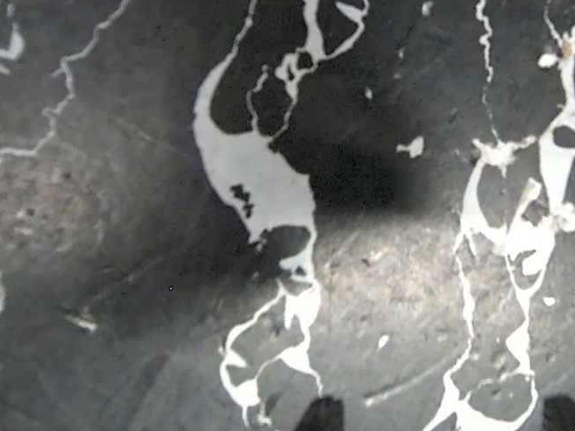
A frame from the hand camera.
1. is the spot at pixel x=466, y=47 closer than 20 centimetres to the camera
(yes/no)
yes
2. Under 33 centimetres from the camera, the spot at pixel x=206, y=421? (yes/no)
yes
3. Next, the distance between the spot at pixel x=287, y=41 and the spot at pixel x=466, y=47. I need it in centimetres.
3.4 centimetres
4. Is the gap between the camera and the spot at pixel x=424, y=114 smaller than 30 centimetres? (yes/no)
yes
5. How much distance lies between the spot at pixel x=262, y=329 and the spot at pixel x=206, y=421, point to point (centimetres)?
2.2 centimetres
6. Depth reading at the spot at pixel x=262, y=329 (centimetres)?
12.9 centimetres
